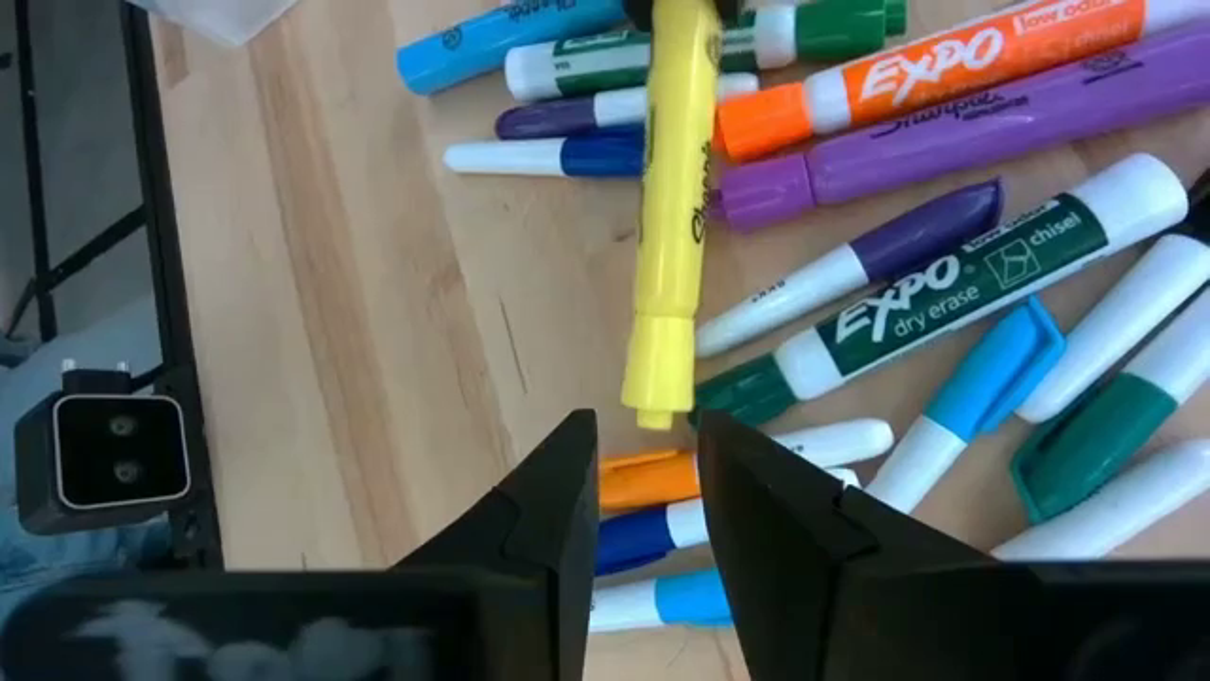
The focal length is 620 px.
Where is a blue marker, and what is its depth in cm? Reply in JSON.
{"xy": [1014, 356], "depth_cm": 14.1}
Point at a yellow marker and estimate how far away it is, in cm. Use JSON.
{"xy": [656, 388], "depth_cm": 14.7}
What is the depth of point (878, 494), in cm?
15.0
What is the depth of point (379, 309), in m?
0.232
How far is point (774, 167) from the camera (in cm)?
16.7
